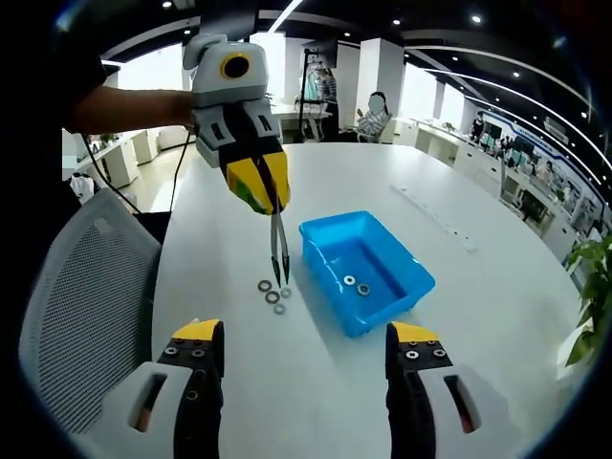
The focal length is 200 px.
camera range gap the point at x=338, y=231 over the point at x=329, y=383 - 152 mm
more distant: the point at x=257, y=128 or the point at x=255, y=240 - the point at x=255, y=240
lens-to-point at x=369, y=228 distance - 316 mm
